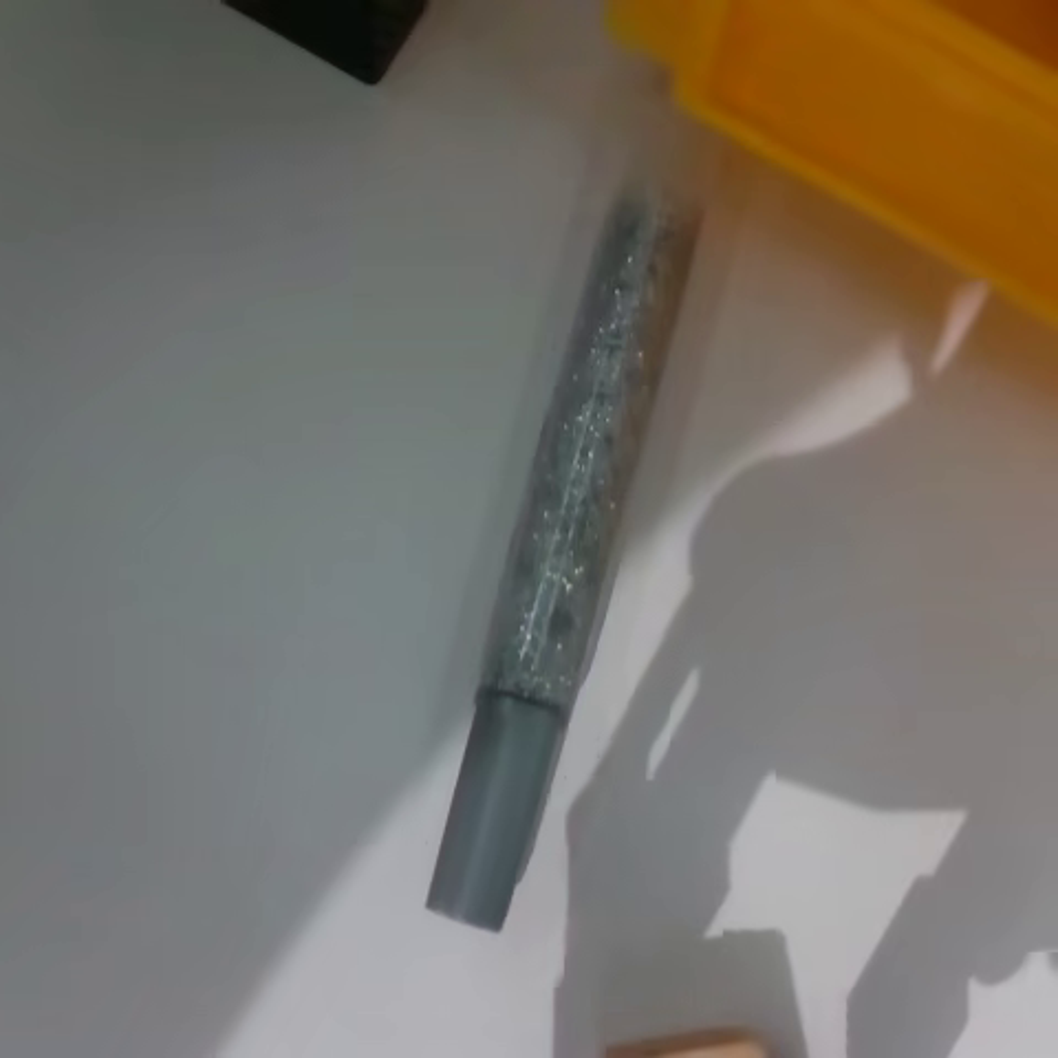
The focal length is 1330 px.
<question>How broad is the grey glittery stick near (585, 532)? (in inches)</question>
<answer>0.6 in</answer>
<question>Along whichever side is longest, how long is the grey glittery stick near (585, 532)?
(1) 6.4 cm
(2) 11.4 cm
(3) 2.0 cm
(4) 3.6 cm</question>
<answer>(2)</answer>
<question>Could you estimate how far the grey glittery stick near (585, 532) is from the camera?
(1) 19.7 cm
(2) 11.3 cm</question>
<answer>(1)</answer>
